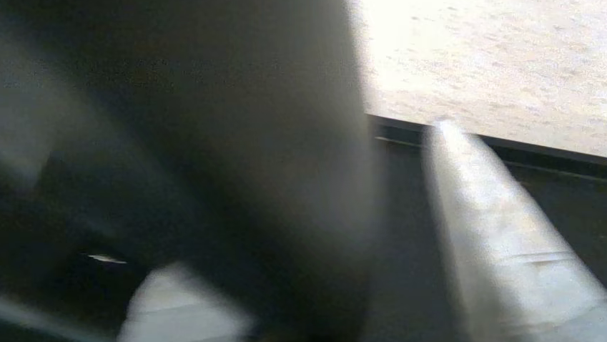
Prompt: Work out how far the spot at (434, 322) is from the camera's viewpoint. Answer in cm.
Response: 19.8

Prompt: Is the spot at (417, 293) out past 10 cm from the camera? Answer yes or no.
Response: yes

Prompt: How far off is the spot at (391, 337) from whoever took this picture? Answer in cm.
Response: 19.7

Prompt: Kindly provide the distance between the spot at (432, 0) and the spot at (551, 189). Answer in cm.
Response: 11.8

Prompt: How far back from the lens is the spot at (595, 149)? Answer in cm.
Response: 21.3

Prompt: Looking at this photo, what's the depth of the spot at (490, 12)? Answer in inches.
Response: 9.5

